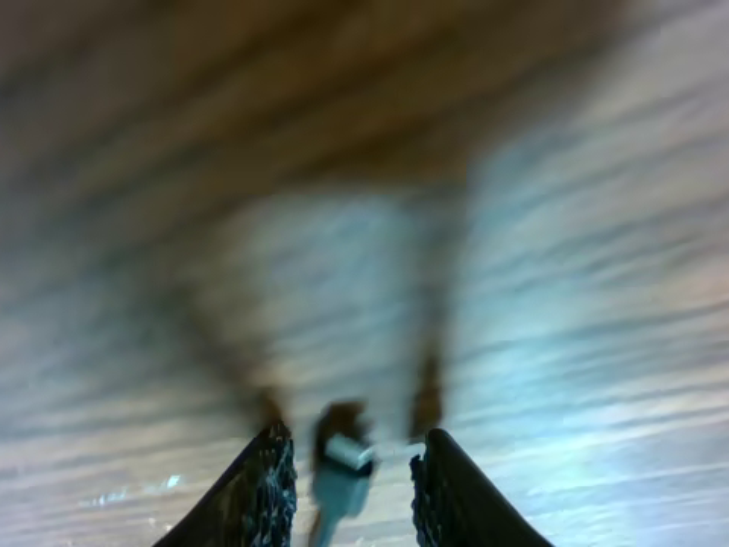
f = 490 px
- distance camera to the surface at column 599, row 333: 0.079m
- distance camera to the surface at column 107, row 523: 0.127m
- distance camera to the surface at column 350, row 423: 0.096m
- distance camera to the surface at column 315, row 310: 0.074m
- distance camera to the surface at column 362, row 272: 0.069m
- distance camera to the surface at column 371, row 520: 0.129m
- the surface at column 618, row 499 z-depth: 0.124m
